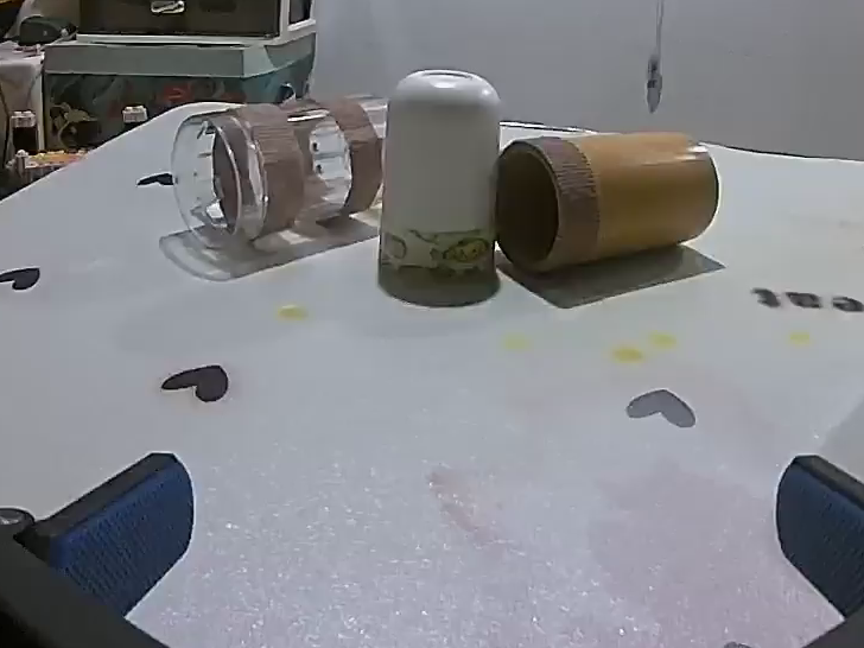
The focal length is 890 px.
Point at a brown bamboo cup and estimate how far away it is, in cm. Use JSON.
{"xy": [603, 201], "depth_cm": 46.0}
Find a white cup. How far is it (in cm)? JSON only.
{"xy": [443, 188], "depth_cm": 45.5}
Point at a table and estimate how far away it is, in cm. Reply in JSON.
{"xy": [369, 496], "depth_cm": 29.3}
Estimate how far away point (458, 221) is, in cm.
46.2
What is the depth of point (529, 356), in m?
0.394
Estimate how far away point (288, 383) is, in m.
0.356
